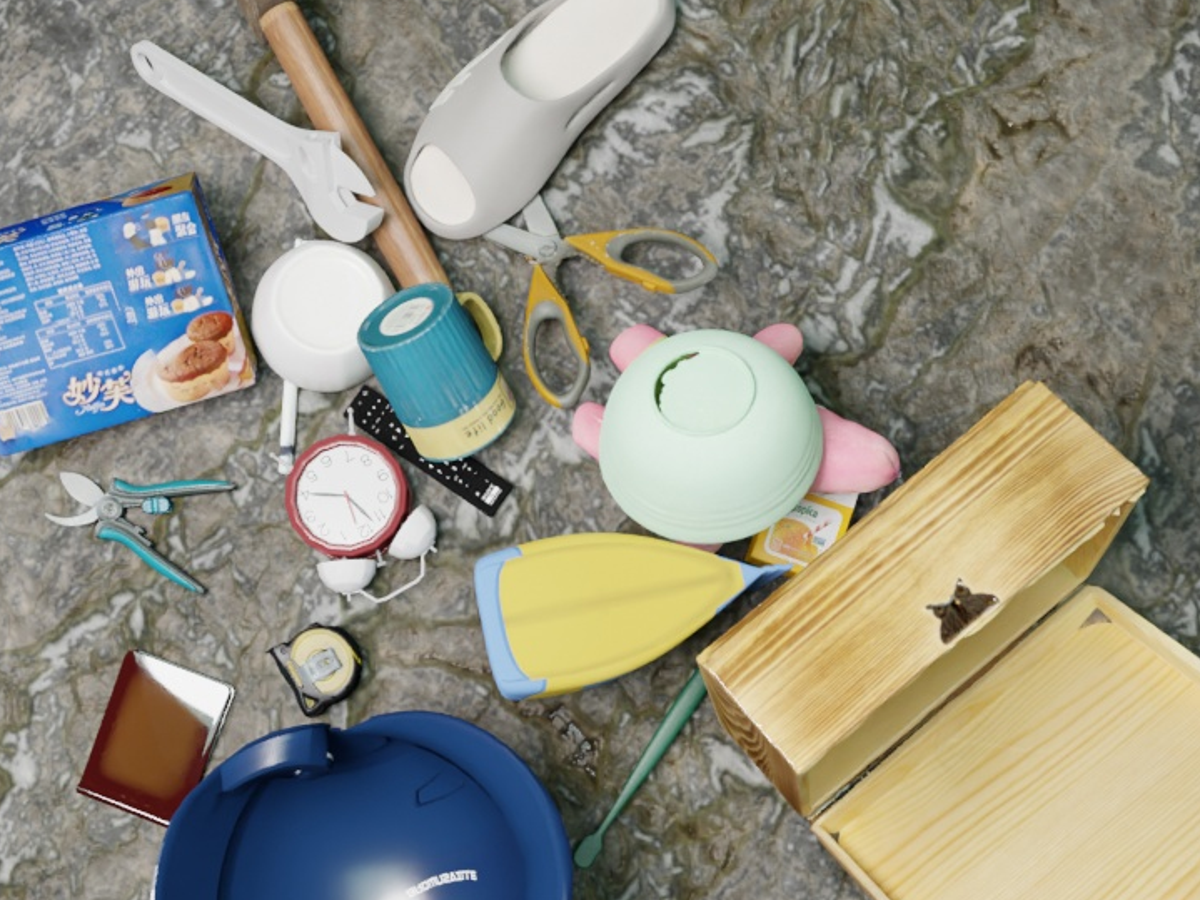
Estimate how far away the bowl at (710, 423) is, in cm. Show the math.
Opposite edges: (598, 439), (822, 439)
Actual size parallel to the image plane: about 14.8 cm
Apparent size = 822 - 598 = 224 px
Focal length: about 1530 px
Depth = focal length * actual size / apparent size = 1530 * 14.8 / 224 = 101.1 cm
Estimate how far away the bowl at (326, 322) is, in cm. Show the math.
Opposite edges: (322, 239), (322, 392)
Actual size parallel to the image plane: about 11.5 cm
Apparent size = 392 - 239 = 153 px
Depth = focal length * actual size / apparent size = 1530 * 11.5 / 153 = 115.0 cm
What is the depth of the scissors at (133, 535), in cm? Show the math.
Opposite edges: (46, 517), (234, 485)
Actual size parallel to the image plane: about 14.6 cm
Apparent size = sqrt((234 - 46)^2 + (517 - 485)^2) = 191 px
Depth = focal length * actual size / apparent size = 1530 * 14.6 / 191 = 117.0 cm
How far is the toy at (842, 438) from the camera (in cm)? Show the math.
Opposite edges: (574, 411), (900, 461)
Actual size parallel to the image plane: about 23.5 cm
Apparent size = sqrt((900 - 574)^2 + (461 - 411)^2) = 330 px
Depth = focal length * actual size / apparent size = 1530 * 23.5 / 330 = 109.0 cm
